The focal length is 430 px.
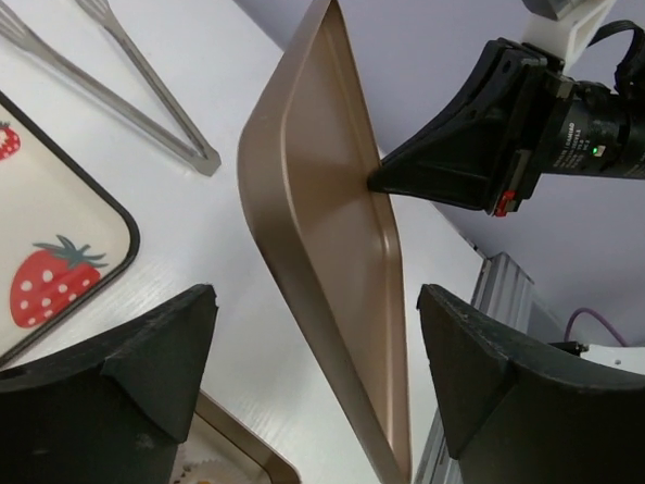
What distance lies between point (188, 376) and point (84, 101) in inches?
16.89

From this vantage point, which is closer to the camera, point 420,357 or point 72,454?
point 72,454

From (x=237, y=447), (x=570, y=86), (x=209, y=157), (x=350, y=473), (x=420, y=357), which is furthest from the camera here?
(x=420, y=357)

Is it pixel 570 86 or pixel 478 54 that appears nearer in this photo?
pixel 570 86

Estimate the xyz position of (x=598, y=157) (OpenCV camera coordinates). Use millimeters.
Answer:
(179, -55, 268)

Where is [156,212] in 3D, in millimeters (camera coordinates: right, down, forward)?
(-169, -30, 437)

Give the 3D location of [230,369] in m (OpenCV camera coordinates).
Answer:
(-0.088, 0.122, 0.410)

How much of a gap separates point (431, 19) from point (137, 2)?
0.40m

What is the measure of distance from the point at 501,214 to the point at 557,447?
9.57 inches

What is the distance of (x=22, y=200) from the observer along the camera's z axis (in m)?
0.37

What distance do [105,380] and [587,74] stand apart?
0.68 m

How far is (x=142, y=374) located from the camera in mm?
93

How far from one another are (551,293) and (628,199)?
223mm

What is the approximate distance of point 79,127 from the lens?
1.412 ft

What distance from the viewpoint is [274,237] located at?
10.5 cm

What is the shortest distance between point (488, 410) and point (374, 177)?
0.22 m

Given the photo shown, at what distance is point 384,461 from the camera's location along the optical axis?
0.574 feet

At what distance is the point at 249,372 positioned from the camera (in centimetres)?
41.9

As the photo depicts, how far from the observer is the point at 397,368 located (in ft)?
0.81

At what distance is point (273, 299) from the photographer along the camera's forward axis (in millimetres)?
471

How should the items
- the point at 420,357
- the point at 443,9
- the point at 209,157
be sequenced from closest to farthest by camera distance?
the point at 209,157 → the point at 420,357 → the point at 443,9

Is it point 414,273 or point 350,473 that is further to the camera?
point 414,273

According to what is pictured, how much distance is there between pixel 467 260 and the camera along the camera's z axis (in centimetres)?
71.8
